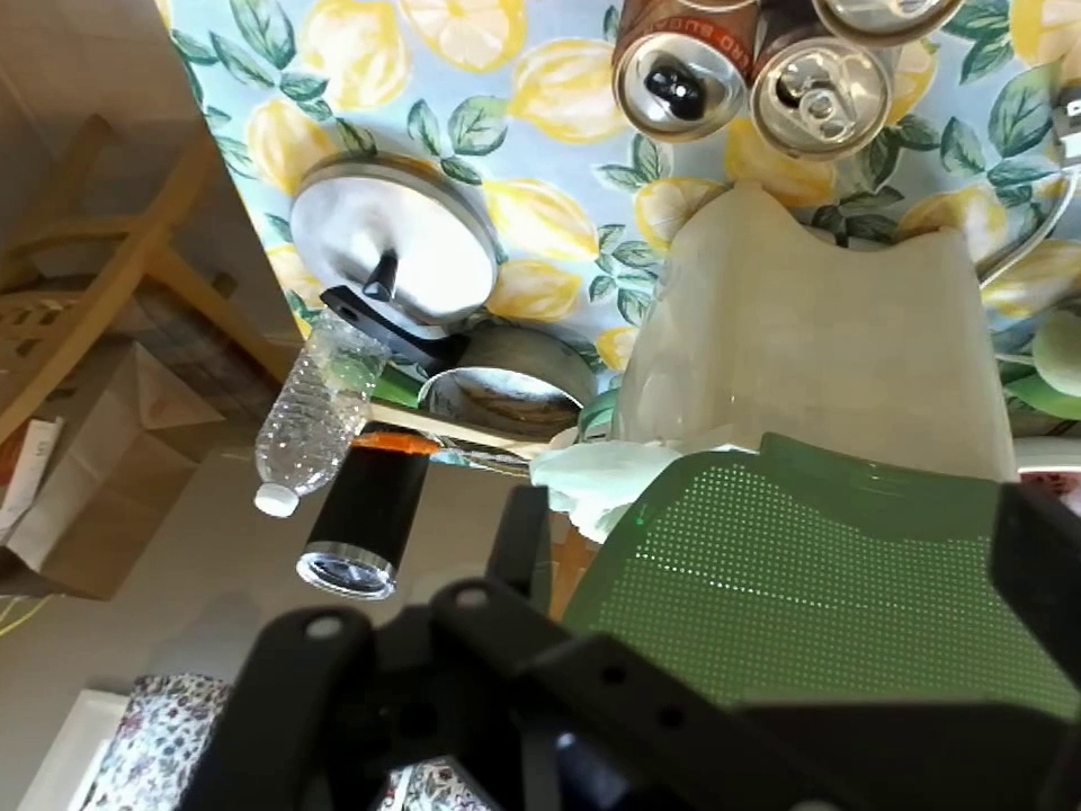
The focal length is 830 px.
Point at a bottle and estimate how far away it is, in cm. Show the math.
Location: (314, 424)
Edges: (275, 401), (351, 438)
Span in the image = sqrt((351 - 275)^2 + (438 - 401)^2) = 85 px
Real span ≈ 6.5 cm
Distance from the camera = focal length * real span / span in the image = 830 * 6.5 / 85 = 63.5 cm
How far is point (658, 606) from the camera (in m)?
0.33
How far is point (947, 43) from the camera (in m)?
0.44
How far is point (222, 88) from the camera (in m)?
0.56
